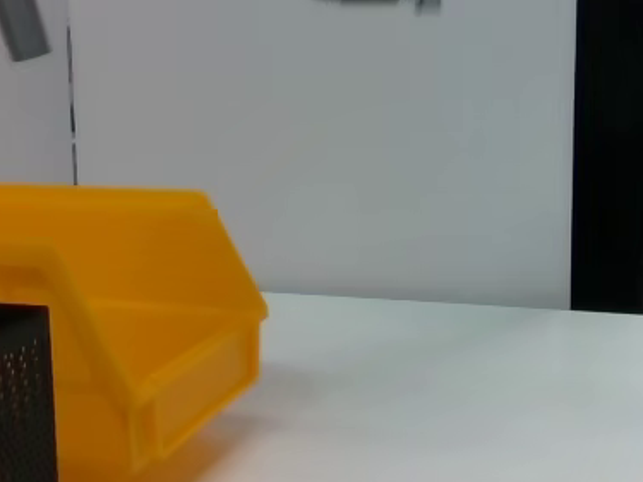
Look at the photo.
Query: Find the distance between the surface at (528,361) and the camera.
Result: Somewhere near 0.648 metres.
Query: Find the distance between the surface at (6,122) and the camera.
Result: Somewhere near 0.775 metres.
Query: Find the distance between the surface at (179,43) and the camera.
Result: Somewhere near 0.820 metres.
